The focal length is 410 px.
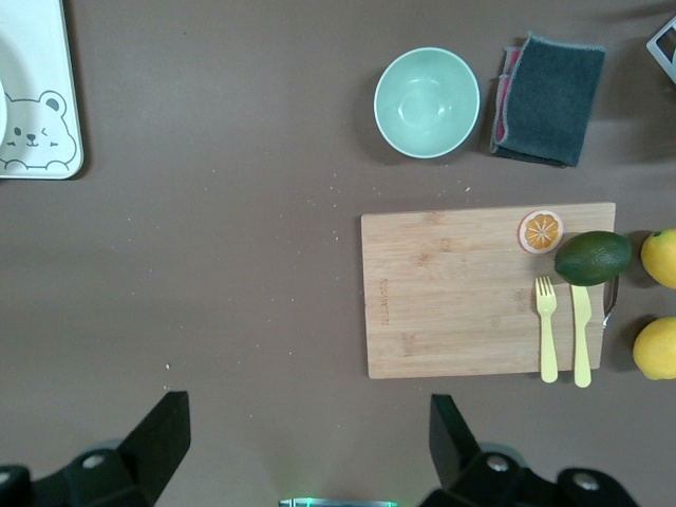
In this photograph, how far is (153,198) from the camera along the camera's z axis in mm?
554

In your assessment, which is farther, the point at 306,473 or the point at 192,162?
the point at 306,473

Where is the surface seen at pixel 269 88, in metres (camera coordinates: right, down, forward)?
(-0.090, -0.212, 0.517)

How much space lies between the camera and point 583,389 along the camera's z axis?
59.8 cm

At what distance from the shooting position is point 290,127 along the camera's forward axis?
527 mm

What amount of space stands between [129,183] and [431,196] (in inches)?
16.01

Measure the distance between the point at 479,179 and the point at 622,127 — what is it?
0.618ft

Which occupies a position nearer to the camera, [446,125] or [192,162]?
[446,125]

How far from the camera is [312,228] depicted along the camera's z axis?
55.6 centimetres

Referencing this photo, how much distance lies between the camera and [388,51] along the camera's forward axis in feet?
1.647

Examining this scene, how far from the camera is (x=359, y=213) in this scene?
1.801 ft

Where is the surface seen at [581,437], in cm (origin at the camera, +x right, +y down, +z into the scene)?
(36.7, 27.8, 61.6)

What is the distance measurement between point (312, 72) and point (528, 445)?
0.624 metres

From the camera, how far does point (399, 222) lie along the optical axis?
537 mm

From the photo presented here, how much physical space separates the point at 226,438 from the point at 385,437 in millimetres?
248

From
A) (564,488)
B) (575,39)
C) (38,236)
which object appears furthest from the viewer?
(38,236)

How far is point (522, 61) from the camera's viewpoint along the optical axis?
483 millimetres
